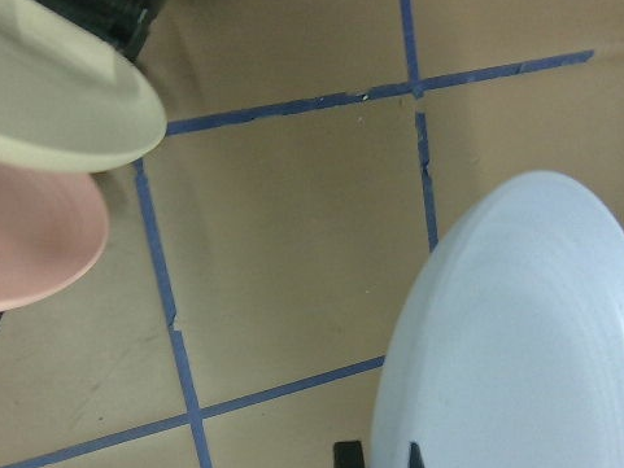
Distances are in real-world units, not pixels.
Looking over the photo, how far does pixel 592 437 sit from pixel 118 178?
369 millimetres

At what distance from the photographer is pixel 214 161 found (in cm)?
48.4

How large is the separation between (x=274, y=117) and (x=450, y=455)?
1.137 feet

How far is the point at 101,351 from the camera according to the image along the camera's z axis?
19.04 inches

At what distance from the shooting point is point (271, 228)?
1.655ft

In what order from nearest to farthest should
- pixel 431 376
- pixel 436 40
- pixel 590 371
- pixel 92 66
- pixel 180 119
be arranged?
pixel 431 376, pixel 590 371, pixel 92 66, pixel 180 119, pixel 436 40

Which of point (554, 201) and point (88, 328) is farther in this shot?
point (88, 328)

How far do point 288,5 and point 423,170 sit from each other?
176 millimetres

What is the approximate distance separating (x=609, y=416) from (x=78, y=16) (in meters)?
0.385

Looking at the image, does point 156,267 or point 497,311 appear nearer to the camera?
point 497,311

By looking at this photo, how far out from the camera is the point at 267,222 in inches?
19.79

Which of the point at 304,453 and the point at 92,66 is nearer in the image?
the point at 92,66

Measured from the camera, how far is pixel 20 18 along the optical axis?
0.374 m

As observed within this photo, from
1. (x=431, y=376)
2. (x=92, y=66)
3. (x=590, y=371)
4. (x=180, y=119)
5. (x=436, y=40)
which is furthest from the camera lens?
(x=436, y=40)

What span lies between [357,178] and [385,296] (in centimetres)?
11.1

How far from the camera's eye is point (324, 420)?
546 mm

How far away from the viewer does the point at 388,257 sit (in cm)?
53.7

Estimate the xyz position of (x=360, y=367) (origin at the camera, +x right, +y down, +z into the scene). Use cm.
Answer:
(4.4, 12.3, 54.7)

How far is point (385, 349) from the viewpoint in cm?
55.0

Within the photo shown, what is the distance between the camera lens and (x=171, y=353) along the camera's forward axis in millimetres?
499

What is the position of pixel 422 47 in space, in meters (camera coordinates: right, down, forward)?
(0.093, -0.157, 0.514)

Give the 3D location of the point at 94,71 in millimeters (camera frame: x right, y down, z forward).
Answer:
(-139, -103, 395)

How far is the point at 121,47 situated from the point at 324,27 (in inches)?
6.41
